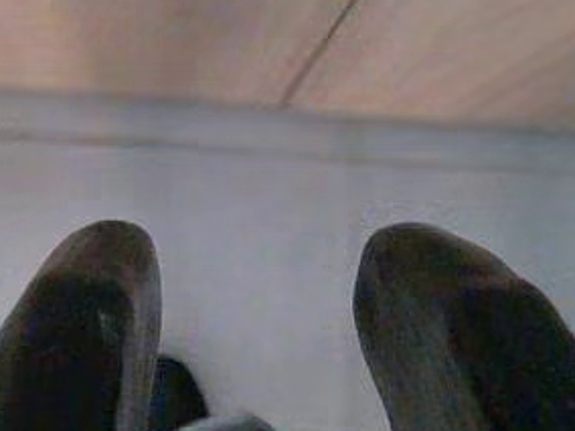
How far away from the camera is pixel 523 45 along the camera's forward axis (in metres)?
0.474

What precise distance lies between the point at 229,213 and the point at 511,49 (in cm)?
26.7

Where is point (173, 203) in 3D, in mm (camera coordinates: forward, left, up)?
(652, 92, 10)

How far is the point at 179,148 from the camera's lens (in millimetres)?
655

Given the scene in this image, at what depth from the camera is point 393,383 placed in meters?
0.096

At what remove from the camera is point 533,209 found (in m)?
0.708

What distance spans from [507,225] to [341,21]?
1.057ft

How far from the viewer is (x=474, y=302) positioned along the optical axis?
75mm

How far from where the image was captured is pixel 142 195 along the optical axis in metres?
0.648

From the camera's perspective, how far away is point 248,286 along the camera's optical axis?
2.167 ft

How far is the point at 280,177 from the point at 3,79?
0.750 feet

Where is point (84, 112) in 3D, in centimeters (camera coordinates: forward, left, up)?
(64.1, 16.2, 8.2)

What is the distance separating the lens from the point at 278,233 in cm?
66.7

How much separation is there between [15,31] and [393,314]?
16.78 inches

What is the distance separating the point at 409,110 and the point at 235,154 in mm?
140

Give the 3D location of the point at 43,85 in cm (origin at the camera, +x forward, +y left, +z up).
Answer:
(59.5, 18.1, 9.6)

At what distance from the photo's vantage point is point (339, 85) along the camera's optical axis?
0.566 metres

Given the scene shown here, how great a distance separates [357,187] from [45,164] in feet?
0.822
